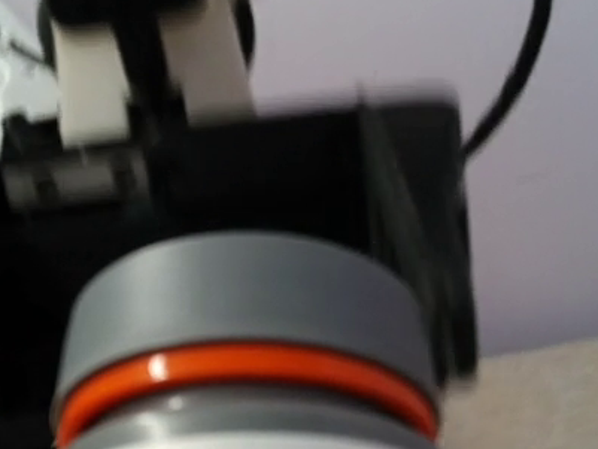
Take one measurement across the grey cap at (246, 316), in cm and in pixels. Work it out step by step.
Physical span ≈ 4.4 cm
Opposite edges: (69, 323), (419, 311)
Apparent span = √((419 - 69)² + (323 - 311)²) = 350 px
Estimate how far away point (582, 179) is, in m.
0.779
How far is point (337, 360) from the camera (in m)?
0.079
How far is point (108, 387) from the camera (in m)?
0.083
